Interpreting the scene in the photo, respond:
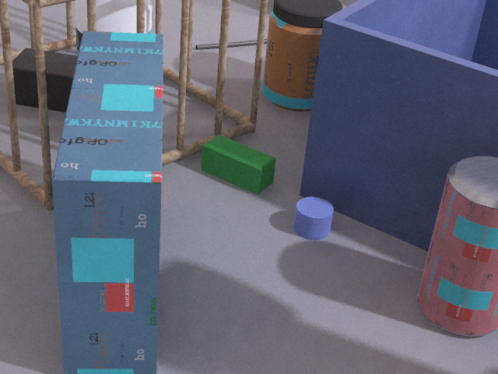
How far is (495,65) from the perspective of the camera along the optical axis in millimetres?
1018

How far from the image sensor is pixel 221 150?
76.2 centimetres

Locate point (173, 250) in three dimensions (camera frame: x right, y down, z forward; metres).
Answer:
(-0.061, 0.052, 0.682)

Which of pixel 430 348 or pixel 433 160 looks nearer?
pixel 430 348

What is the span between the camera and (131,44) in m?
0.628

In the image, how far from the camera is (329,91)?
69.6 centimetres

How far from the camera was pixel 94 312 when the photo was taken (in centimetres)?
52.8

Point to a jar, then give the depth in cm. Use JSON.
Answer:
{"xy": [294, 51], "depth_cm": 85.5}

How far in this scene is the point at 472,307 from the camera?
0.604 metres

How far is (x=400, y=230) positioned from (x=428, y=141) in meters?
0.091

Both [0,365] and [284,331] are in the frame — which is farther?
[284,331]

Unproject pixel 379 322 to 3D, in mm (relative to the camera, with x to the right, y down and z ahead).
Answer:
(98, 101, 630)

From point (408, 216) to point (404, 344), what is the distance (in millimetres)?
130

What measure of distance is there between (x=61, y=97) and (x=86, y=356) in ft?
1.209

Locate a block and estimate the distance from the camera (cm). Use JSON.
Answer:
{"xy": [238, 164], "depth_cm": 75.4}

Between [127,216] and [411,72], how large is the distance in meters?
0.272

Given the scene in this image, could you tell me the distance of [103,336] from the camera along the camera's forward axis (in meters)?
0.540

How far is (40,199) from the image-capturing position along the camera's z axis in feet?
2.338
